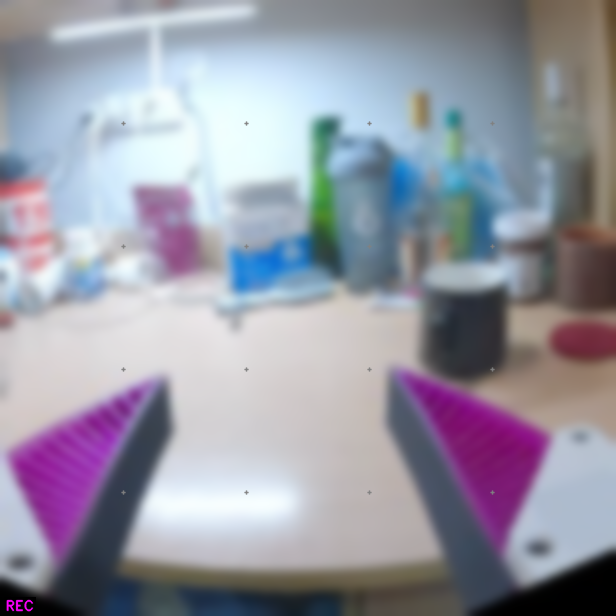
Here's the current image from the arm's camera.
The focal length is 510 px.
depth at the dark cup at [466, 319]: 47.7 centimeters
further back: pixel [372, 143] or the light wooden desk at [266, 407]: pixel [372, 143]
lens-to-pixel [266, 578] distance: 30.5 centimeters
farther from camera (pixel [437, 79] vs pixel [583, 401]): pixel [437, 79]
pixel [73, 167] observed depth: 96.4 centimeters
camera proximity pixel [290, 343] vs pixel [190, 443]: pixel [190, 443]
